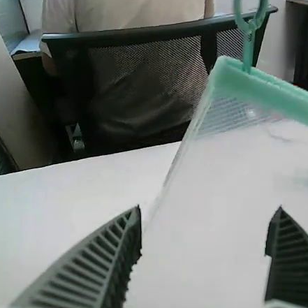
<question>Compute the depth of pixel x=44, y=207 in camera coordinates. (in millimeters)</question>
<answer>Depth: 491 mm.</answer>
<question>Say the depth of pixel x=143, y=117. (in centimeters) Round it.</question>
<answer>91 cm, roughly.</answer>
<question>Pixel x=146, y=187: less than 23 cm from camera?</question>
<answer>no</answer>
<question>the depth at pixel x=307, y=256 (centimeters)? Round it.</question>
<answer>9 cm, roughly.</answer>
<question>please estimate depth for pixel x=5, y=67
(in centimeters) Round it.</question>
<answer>Maybe 134 cm.</answer>
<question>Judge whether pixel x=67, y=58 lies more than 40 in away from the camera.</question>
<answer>no</answer>
